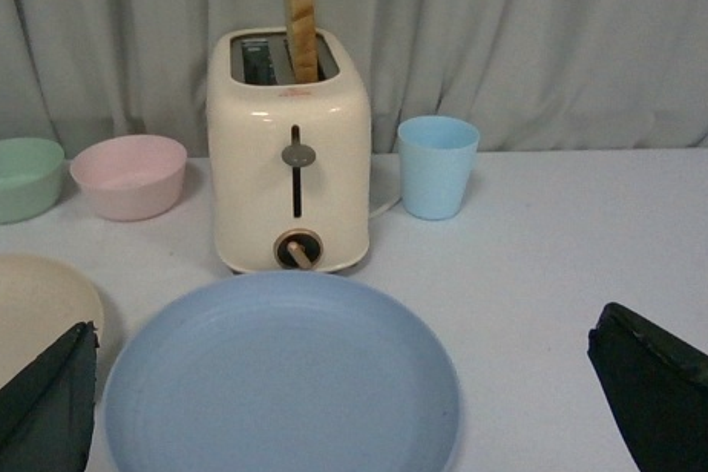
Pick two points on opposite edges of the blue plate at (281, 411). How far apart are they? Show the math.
Physical size ≈ 22.6 cm
Edge pixels: (104, 410), (458, 410)
Size in pixels = 458 - 104 = 354 px
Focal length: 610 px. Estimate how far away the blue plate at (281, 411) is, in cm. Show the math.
Depth = focal length × physical size / size in pixels = 610 × 22.6 / 354 = 38.9 cm
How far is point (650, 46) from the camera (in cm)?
64.6
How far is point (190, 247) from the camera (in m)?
0.58
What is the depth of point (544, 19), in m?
0.63
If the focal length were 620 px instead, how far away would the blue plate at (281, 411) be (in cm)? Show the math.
Depth = focal length × physical size / size in pixels = 620 × 22.6 / 354 = 39.6 cm
